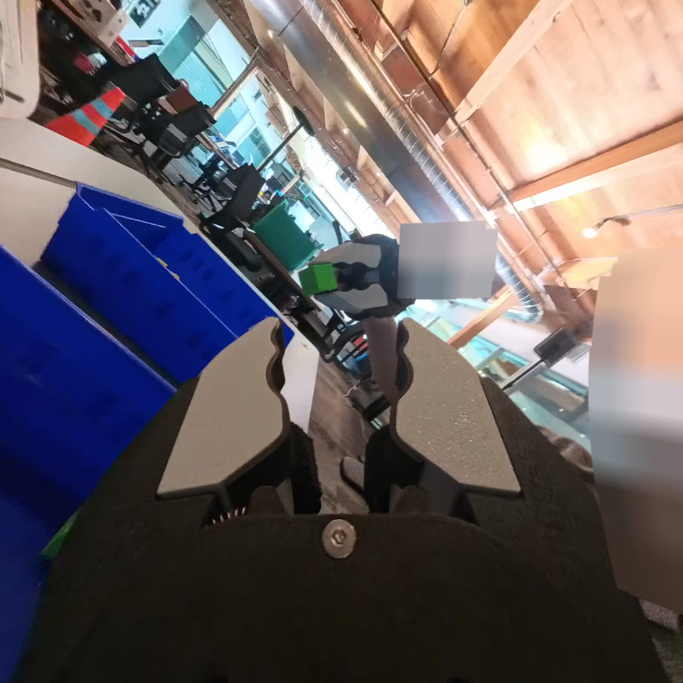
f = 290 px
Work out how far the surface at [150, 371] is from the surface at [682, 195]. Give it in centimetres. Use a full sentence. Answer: The Euclidean distance from the surface at [150, 371] to the surface at [682, 195] measures 377 cm.
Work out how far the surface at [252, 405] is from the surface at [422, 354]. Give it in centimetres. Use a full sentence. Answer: The Euclidean distance from the surface at [252, 405] to the surface at [422, 354] measures 6 cm.
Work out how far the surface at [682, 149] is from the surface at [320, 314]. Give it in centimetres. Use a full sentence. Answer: The Euclidean distance from the surface at [682, 149] to the surface at [320, 314] measures 279 cm.
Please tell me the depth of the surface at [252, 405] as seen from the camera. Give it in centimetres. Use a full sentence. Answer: From the viewpoint of this photo, the surface at [252, 405] is 8 cm away.
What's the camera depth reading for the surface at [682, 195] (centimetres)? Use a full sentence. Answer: In camera coordinates, the surface at [682, 195] has a depth of 231 cm.
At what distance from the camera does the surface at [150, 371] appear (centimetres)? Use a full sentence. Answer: The photo places the surface at [150, 371] at a depth of 20 cm.
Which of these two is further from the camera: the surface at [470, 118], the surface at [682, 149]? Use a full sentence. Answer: Seen from the camera, of the surface at [470, 118] and the surface at [682, 149] the further one is the surface at [470, 118].
